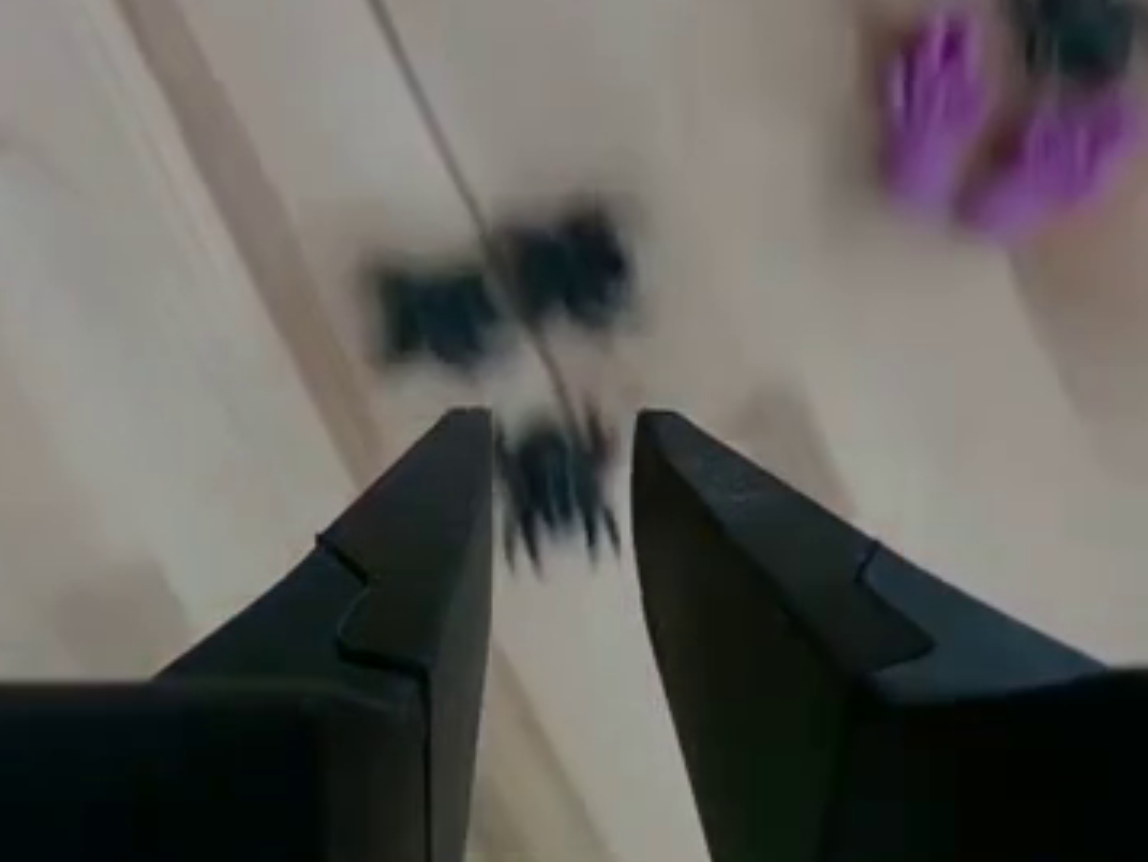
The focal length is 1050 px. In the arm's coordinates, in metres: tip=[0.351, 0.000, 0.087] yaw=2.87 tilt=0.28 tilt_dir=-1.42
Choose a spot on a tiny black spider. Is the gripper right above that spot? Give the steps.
Tiny black spider: at (567, 262)
Spot straight below the gripper: (599, 343)
Gap right in the image ≈ -0.006 m
Gap up in the image ≈ 0.015 m
Image right, in the arm's axes = (cos(yaw), sin(yaw)) = (cos(2.87), sin(2.87)) = (-0.963, 0.268)
Image up, in the arm's axes = (-sin(yaw), cos(yaw)) = (-0.268, -0.963)
Move = gap right × image right + gap up × image up = -0.006 × (-0.963, 0.268) + 0.015 × (-0.268, -0.963) = (0.002, -0.016) m
Goal = tip + move = (0.351, 0.000) + (0.002, -0.016) = (0.353, -0.016) m
Distance to move = √(0.002² + (-0.016)²) = 0.016 m
Lined up (within 0.02 m)? 0.016 < 0.02, so yes
